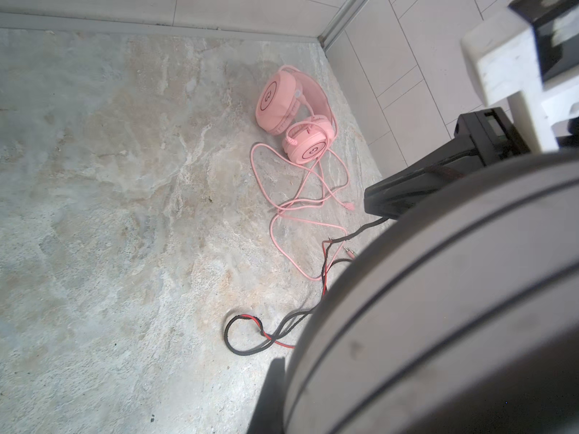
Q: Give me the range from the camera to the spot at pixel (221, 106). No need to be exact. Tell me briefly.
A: Estimated at 45 centimetres.
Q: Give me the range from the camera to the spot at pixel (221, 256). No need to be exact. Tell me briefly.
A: Estimated at 38 centimetres.
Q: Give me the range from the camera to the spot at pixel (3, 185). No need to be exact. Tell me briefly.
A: Estimated at 26 centimetres.
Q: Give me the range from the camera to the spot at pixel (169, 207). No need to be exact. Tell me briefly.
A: Estimated at 35 centimetres.
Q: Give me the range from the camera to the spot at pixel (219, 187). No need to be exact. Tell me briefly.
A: Estimated at 41 centimetres.
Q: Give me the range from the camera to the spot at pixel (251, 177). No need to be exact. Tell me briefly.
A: Estimated at 45 centimetres.
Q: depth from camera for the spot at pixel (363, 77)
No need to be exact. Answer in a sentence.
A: The depth is 73 centimetres.
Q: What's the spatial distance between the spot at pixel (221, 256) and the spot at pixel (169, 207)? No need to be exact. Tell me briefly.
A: roughly 10 centimetres
